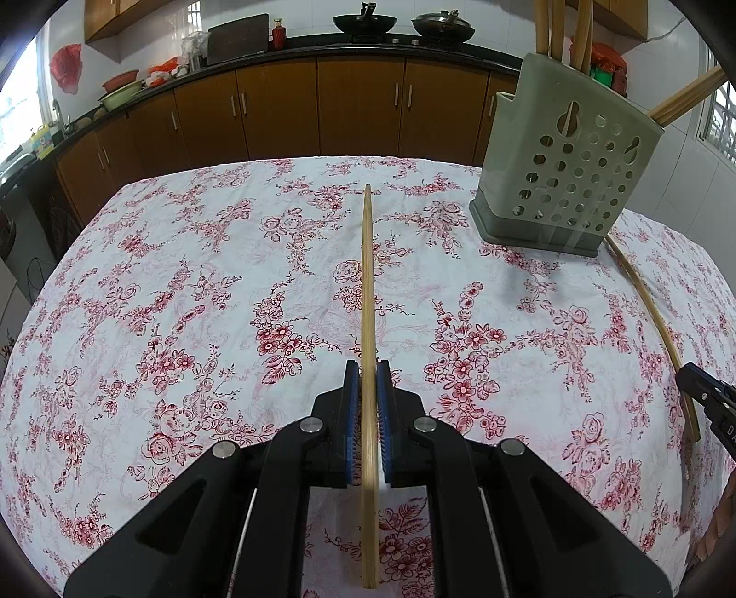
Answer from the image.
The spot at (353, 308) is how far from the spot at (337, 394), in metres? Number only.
0.069

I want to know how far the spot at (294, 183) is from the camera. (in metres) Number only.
0.248

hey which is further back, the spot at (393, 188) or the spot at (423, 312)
spot at (393, 188)

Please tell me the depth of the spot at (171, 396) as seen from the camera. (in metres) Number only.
0.117

